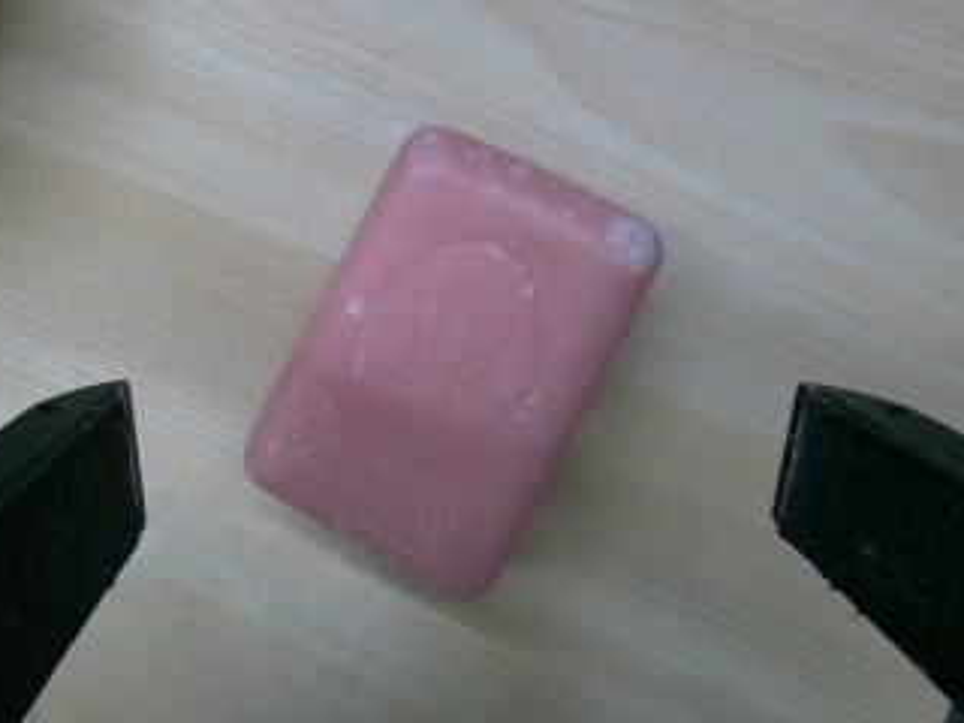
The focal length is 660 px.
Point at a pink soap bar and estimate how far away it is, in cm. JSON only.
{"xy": [465, 332], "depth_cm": 11.4}
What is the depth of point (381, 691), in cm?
14.2
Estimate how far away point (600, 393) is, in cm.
14.0
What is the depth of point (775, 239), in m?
0.137
